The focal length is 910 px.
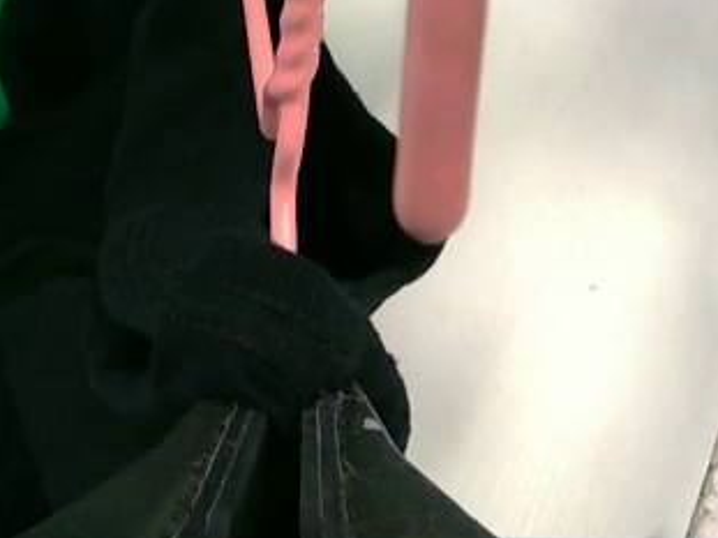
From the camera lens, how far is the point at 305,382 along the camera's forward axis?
12.3cm

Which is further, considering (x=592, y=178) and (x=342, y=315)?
(x=592, y=178)

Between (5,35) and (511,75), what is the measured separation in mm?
295

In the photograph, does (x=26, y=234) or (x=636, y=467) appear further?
(x=636, y=467)

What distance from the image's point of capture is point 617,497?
1.501 feet

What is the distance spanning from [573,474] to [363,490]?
1.277ft

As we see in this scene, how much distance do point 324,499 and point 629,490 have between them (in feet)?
1.33

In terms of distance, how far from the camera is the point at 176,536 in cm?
7.9

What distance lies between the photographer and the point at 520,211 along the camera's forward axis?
1.708 feet

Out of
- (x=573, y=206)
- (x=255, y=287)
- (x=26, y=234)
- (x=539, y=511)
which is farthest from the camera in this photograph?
(x=573, y=206)

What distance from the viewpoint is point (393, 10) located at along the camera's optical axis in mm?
566

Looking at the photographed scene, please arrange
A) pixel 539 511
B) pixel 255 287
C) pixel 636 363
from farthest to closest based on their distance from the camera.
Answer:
pixel 636 363 → pixel 539 511 → pixel 255 287

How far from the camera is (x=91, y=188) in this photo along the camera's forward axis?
1.423 feet

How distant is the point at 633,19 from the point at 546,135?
124 millimetres

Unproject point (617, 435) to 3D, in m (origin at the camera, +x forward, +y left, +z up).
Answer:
(0.473, -0.134, -0.087)

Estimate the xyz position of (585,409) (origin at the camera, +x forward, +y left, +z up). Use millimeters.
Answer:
(475, -118, -74)

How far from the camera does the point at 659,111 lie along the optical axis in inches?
22.70

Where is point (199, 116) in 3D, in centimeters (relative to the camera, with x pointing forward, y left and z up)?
(20.1, 3.6, 3.4)

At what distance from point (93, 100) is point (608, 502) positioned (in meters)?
0.33

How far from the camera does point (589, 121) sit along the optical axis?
0.56 metres

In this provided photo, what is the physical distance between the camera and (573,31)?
59.1 cm

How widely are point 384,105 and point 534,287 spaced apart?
13.8 centimetres

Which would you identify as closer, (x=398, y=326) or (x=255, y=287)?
(x=255, y=287)
